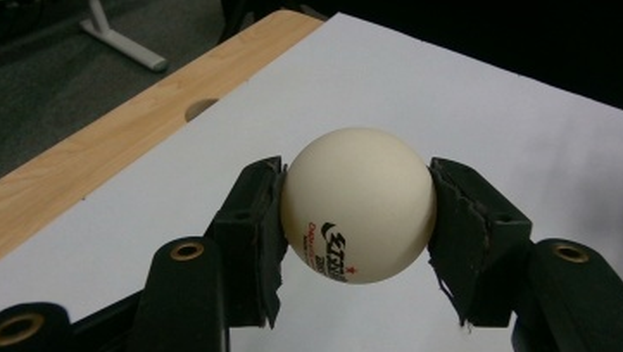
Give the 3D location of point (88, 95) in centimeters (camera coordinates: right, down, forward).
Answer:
(-81.5, -29.5, 138.9)

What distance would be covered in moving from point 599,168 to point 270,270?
1.284ft

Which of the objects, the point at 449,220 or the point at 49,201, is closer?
the point at 449,220

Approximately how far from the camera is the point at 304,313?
9.76 inches

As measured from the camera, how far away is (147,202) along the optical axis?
0.301 metres

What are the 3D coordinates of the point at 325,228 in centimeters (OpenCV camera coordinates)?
(0.3, 1.1, 8.0)

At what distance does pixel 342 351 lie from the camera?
0.233m

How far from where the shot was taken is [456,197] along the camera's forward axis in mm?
80

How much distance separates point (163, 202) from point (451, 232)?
0.870 ft

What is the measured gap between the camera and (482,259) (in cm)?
7.1

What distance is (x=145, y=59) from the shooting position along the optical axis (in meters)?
1.479

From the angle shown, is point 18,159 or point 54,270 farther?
point 18,159

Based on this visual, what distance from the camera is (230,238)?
0.243 ft

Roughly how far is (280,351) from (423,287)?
108mm

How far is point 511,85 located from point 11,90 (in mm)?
1654

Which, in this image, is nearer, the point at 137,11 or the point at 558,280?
the point at 558,280

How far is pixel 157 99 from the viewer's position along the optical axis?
42.1 cm
